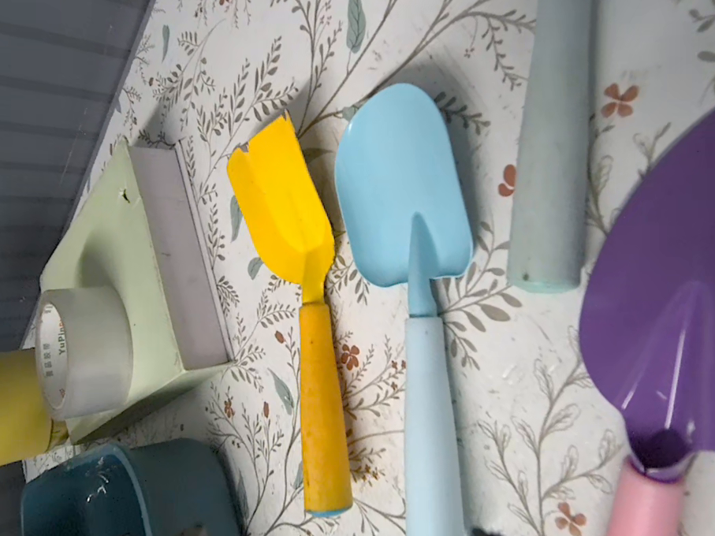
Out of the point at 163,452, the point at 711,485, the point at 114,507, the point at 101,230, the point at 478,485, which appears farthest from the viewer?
the point at 114,507

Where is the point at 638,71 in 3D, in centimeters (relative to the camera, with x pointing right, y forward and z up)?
(9.7, 18.6, 6.4)

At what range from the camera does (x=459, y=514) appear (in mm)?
228

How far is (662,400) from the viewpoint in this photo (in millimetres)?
163

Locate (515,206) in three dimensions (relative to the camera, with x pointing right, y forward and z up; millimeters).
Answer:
(57, 195, 21)

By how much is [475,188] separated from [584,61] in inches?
2.50

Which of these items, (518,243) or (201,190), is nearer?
(518,243)

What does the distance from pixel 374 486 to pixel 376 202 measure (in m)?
0.142

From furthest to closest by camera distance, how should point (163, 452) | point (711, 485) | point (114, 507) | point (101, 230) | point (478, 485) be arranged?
point (114, 507), point (101, 230), point (163, 452), point (478, 485), point (711, 485)

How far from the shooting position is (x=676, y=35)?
177 millimetres

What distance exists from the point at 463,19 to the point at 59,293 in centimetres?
34.9

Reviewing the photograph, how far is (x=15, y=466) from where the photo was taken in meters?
0.855

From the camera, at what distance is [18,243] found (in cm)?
69.4

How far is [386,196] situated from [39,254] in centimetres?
66.1

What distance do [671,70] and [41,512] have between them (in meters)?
0.632

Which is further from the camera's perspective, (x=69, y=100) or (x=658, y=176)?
(x=69, y=100)

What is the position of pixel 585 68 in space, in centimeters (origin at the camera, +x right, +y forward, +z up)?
(8.0, 19.0, 6.6)

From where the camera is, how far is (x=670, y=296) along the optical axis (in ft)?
0.532

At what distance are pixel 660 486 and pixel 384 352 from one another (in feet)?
0.454

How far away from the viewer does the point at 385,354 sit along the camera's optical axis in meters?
0.276

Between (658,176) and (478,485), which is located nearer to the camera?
(658,176)

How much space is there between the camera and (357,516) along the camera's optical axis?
296 millimetres

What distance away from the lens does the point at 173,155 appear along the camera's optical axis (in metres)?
0.416
